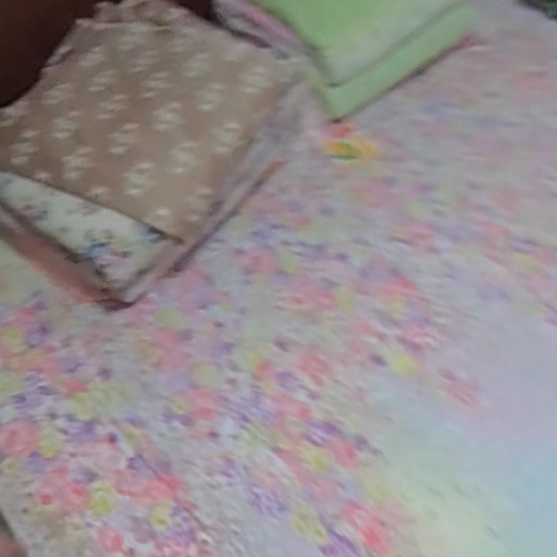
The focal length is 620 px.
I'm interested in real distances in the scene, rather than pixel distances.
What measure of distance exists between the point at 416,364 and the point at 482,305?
189 millimetres

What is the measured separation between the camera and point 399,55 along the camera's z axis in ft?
5.115

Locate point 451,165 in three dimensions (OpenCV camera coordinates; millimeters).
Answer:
(394, -257, 1456)

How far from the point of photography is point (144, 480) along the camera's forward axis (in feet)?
3.238

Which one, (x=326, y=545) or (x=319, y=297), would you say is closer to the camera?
(x=326, y=545)

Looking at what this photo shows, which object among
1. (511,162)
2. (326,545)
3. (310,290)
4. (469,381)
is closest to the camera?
(326,545)

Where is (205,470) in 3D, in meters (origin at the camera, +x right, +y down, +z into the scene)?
(-0.120, 0.312, 0.998)

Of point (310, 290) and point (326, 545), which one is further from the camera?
point (310, 290)

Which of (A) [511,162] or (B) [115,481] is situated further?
(A) [511,162]

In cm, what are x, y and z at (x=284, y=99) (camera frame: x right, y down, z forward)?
(1.1, -36.0, 126.3)

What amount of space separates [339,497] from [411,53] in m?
1.112

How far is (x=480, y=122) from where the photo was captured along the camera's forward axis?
1546mm

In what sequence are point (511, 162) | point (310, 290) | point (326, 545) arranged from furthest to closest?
point (511, 162), point (310, 290), point (326, 545)

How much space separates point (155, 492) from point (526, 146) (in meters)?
1.121

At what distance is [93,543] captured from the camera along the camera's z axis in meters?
0.920

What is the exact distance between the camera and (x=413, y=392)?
3.619ft

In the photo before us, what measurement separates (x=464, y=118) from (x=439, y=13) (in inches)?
10.08

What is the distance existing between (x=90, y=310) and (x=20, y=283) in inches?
6.17

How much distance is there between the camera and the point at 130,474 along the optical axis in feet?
3.247

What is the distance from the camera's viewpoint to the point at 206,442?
1029 mm

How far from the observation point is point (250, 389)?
109.2cm

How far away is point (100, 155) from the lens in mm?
1092

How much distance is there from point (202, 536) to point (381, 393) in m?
0.392
